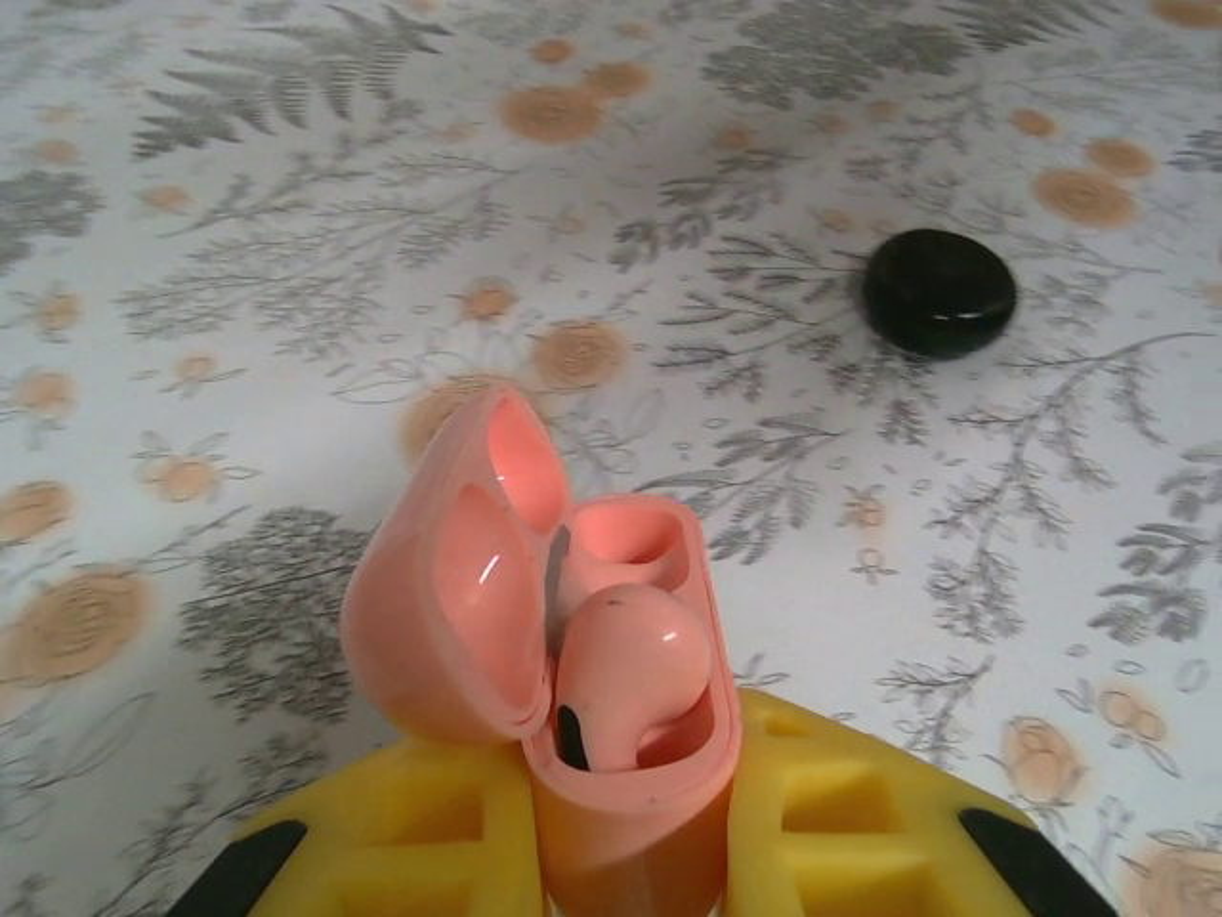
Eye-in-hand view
As seen in the photo, which lies farther from the camera: the round black disc or the salmon-pink charging case? Reply in plain English. Of the two, the round black disc and the salmon-pink charging case, the farther is the round black disc.
Width across the round black disc, please. Measure in metres. Reply in plain English. The real width of the round black disc is roughly 0.046 metres.
